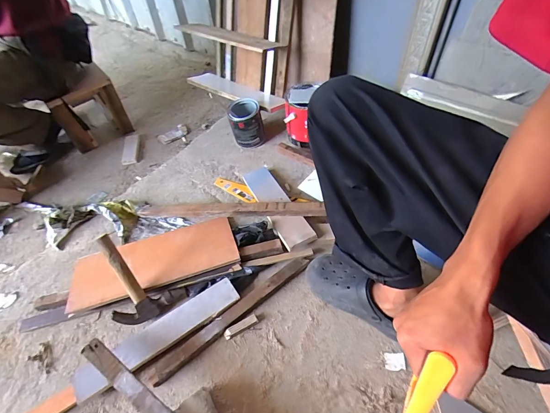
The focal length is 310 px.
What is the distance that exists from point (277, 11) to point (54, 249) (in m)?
1.01

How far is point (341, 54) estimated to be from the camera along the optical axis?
3.497 ft

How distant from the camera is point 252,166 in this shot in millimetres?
1013

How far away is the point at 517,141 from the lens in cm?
34.5

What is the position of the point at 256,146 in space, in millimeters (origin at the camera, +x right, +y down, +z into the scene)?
(-63, -206, 1066)

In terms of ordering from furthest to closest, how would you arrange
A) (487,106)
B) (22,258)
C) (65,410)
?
(22,258)
(487,106)
(65,410)

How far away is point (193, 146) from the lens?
1.09 metres

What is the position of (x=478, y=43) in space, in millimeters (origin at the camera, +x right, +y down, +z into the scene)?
(530, -424, 811)

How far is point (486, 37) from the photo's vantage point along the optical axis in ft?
2.62

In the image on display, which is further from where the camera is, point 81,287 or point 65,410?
point 81,287

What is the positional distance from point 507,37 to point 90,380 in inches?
32.92

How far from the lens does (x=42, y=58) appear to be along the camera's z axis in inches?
36.15

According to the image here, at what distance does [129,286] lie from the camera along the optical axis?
682 millimetres

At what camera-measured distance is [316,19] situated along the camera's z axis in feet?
3.27

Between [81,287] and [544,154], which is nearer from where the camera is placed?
[544,154]

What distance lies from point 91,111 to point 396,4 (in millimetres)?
1242

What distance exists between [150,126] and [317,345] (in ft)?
3.42

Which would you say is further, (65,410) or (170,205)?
(170,205)

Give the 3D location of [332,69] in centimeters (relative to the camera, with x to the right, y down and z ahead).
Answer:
(19.9, -47.4, 107.4)

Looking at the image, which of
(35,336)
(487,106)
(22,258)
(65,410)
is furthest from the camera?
(22,258)

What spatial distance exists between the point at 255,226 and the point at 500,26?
1.952 feet

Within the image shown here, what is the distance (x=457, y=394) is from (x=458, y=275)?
0.345ft

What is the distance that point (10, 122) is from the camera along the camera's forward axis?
0.97 m
